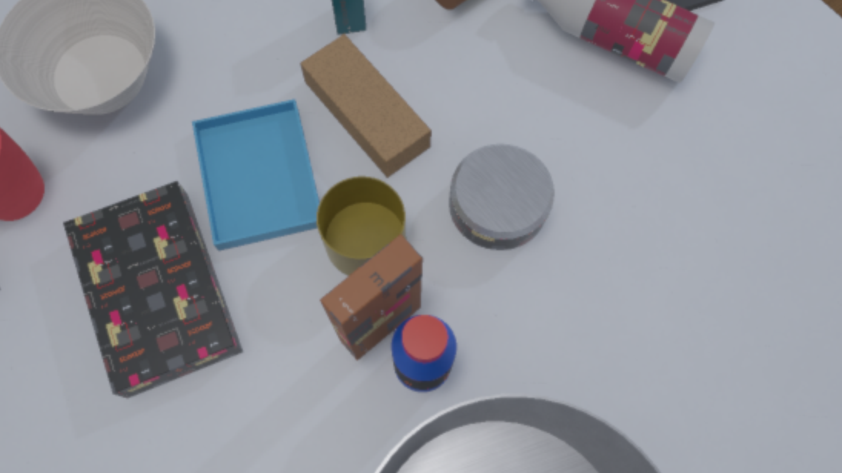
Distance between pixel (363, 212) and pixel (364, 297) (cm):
16 cm
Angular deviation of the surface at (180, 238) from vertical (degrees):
90°
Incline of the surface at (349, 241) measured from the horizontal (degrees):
0°
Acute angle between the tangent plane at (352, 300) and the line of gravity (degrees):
89°
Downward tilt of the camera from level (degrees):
68°
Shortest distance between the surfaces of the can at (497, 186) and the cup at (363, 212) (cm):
4 cm
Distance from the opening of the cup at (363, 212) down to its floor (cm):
5 cm
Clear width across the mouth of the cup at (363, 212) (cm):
7 cm
